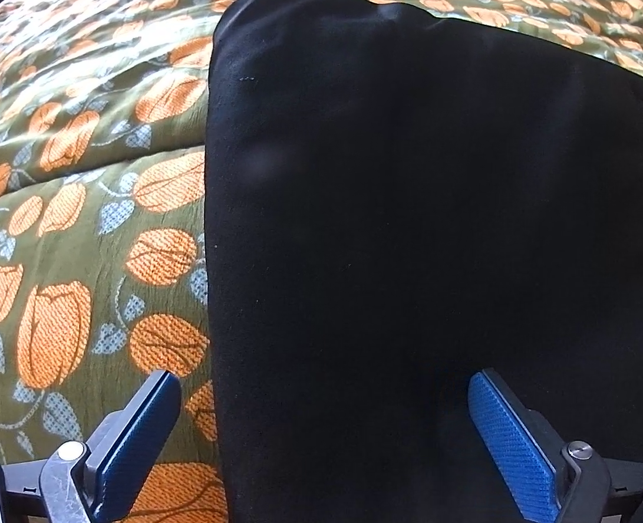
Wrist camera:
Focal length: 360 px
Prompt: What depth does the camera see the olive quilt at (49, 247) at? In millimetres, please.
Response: 145 millimetres

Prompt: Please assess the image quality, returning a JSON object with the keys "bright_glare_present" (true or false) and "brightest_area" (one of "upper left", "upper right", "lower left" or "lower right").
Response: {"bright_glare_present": true, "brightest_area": "upper left"}

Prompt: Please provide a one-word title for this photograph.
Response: Textiles

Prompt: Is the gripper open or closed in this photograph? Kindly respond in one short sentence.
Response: The gripper is open.

